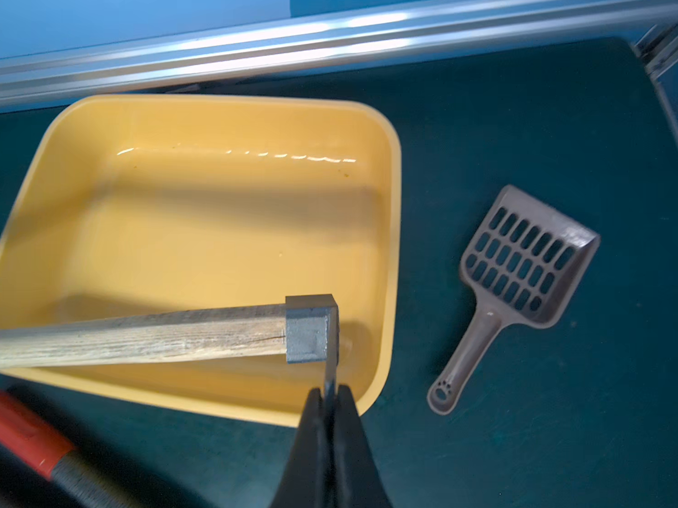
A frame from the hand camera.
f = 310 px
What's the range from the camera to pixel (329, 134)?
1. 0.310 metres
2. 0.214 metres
1

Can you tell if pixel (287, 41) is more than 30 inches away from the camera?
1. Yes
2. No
2

